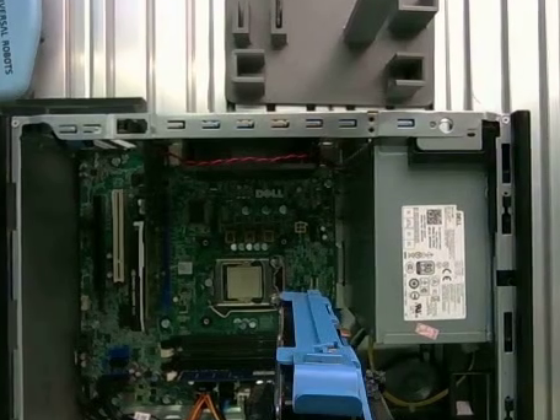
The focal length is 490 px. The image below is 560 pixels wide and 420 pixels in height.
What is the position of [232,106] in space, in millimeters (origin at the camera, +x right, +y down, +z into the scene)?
(-47, -103, 485)

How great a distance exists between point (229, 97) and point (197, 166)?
0.573 feet

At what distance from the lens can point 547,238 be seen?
48.7 cm

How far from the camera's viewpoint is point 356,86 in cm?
47.9

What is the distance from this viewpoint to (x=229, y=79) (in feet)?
1.56

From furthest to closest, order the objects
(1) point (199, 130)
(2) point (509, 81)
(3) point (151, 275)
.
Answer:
1. (2) point (509, 81)
2. (3) point (151, 275)
3. (1) point (199, 130)

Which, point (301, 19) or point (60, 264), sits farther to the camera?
point (301, 19)

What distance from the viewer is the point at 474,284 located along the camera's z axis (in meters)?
0.33

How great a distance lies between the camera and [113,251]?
1.479 ft

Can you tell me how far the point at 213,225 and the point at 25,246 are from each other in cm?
17.8

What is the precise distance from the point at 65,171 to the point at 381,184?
0.914ft

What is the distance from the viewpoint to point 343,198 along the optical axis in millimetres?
471

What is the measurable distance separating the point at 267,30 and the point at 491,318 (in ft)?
1.08

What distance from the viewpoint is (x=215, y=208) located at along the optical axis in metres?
0.47

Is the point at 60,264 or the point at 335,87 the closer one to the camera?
the point at 60,264

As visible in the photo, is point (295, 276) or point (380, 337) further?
point (295, 276)

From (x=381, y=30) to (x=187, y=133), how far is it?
266 mm

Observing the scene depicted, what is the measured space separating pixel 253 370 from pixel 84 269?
18.6 cm

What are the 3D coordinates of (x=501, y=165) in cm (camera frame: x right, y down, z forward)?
(14.7, -3.0, 31.9)

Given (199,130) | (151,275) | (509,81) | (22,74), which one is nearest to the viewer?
(199,130)

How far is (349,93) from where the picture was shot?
47.9cm

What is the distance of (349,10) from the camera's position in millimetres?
476

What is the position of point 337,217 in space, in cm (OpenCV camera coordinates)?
(5.5, 0.8, 47.0)
